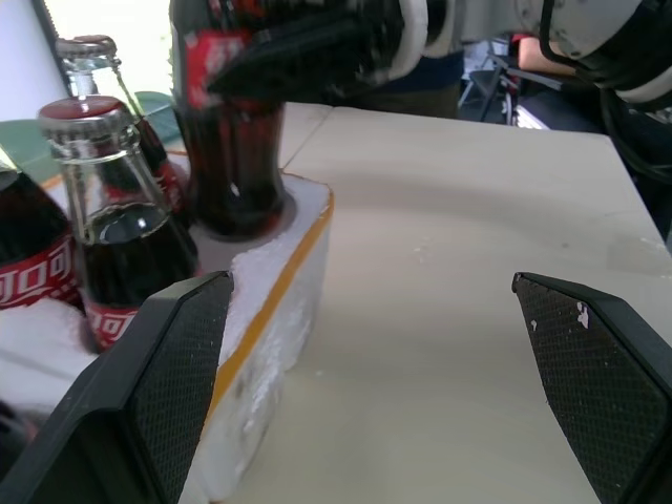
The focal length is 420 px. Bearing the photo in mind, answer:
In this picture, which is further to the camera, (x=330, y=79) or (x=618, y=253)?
(x=618, y=253)

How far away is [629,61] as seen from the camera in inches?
8.79

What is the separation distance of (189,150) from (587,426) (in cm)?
19.8

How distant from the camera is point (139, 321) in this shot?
0.232 feet

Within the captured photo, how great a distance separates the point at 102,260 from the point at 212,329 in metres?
0.10

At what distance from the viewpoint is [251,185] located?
218mm

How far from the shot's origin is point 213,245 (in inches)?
9.22

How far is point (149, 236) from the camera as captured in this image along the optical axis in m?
0.16

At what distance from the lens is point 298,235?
233 millimetres

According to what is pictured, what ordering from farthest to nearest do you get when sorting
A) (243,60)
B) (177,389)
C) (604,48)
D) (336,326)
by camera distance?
(336,326)
(604,48)
(243,60)
(177,389)

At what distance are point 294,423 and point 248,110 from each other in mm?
180

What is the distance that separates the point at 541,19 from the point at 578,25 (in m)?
0.02

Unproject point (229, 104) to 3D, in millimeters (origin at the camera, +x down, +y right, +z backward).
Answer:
(-64, -46, -180)

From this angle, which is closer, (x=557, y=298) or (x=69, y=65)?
(x=557, y=298)

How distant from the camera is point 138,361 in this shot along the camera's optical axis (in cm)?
6.2

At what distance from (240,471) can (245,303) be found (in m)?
0.10

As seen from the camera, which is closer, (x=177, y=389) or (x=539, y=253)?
(x=177, y=389)

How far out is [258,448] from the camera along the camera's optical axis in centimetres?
23.8

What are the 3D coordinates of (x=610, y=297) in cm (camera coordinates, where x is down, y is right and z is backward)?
(0.9, 5.2, -7.8)

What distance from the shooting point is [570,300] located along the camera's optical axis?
0.263 ft

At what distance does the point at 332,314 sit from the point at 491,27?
21.4 cm

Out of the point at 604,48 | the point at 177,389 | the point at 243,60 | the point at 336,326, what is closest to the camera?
the point at 177,389

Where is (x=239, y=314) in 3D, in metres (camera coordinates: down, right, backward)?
(0.028, -0.043, -0.188)
